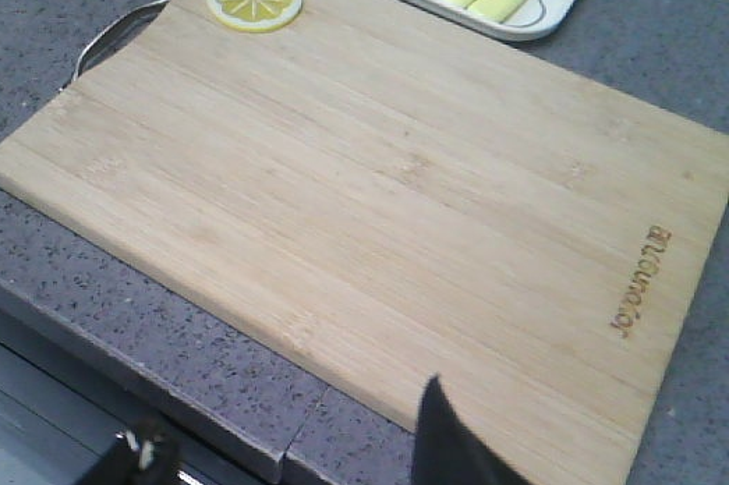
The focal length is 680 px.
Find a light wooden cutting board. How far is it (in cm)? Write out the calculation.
Pixel: (404, 201)
Edges: (124, 50), (675, 339)
Size in the image = sqrt((675 - 124)**2 + (339 - 50)**2) = 622 px
Physical size ~ 32.0 cm
Depth = focal length * physical size / size in the image = 680 * 32.0 / 622 = 35.0 cm
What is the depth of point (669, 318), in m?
0.316
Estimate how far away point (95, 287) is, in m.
0.331
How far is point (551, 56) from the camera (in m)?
0.432
